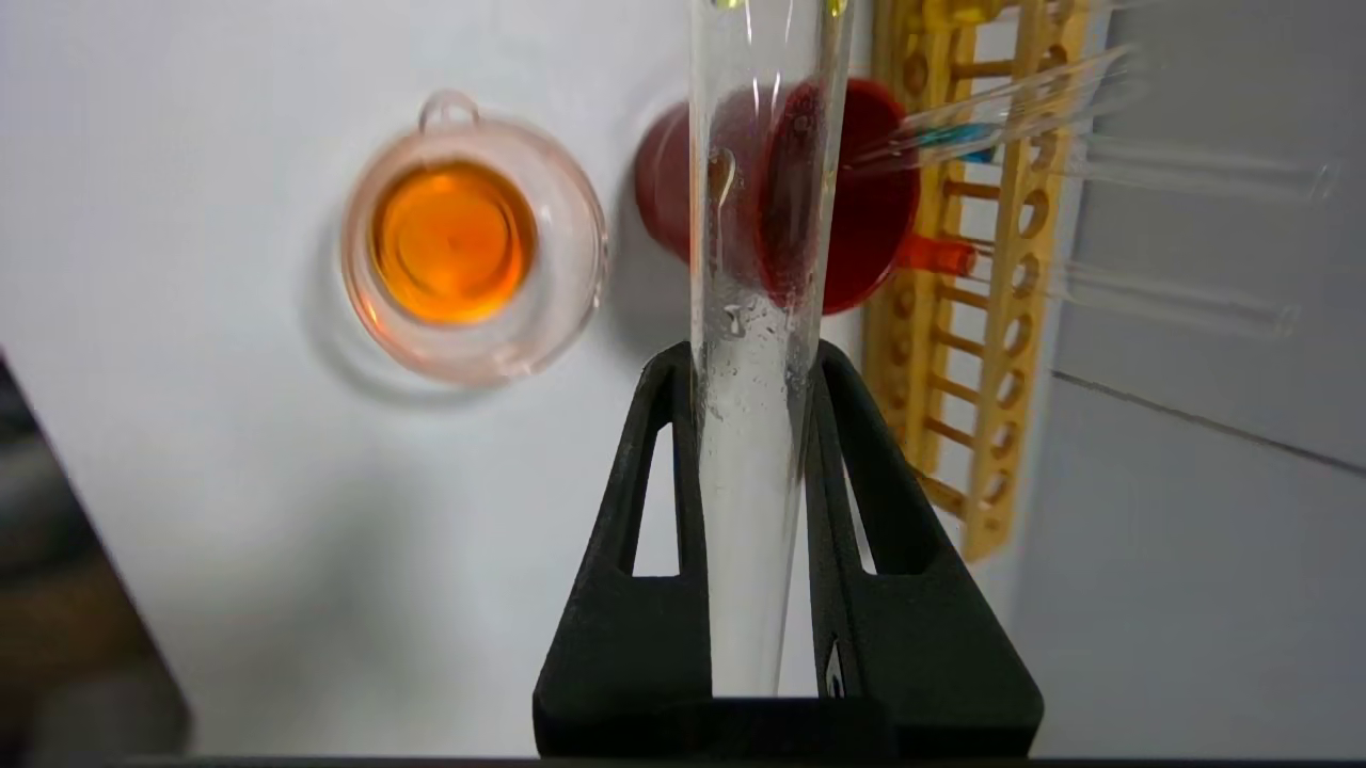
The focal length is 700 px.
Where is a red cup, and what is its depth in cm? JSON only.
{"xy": [854, 193], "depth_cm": 27.9}
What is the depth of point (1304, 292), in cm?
40.3
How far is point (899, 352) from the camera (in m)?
0.41
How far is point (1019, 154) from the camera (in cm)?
29.5
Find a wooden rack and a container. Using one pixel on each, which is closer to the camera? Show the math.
Wooden rack: at (993, 319), depth: about 32.9 cm
Container: at (459, 241), depth: about 26.1 cm
Depths: 26.1 < 32.9
Closer to the camera: container
